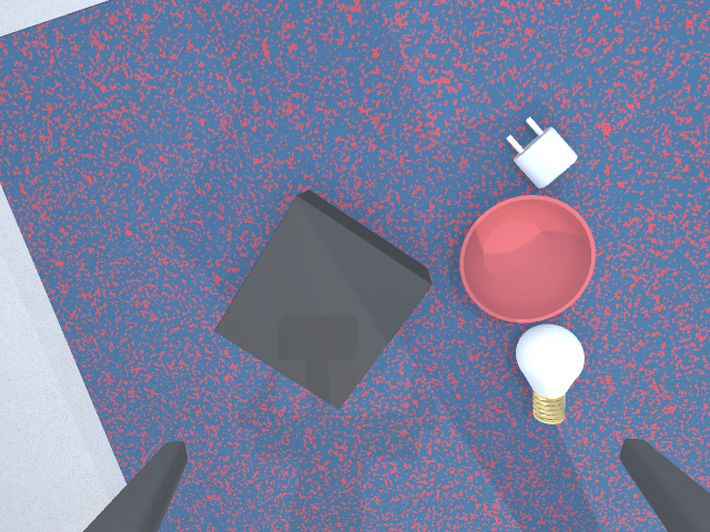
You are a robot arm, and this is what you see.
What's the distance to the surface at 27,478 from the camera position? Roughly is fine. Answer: 152 centimetres
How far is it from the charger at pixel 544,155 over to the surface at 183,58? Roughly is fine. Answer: 30 centimetres
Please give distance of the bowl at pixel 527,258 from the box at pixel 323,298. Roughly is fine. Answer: 18 centimetres
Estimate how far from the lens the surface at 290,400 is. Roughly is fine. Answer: 43 centimetres
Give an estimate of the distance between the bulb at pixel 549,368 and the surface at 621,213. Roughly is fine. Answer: 14 centimetres
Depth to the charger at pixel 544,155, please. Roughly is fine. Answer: 34 centimetres
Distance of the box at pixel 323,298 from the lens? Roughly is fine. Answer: 35 centimetres
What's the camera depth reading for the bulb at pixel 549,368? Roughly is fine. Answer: 35 centimetres
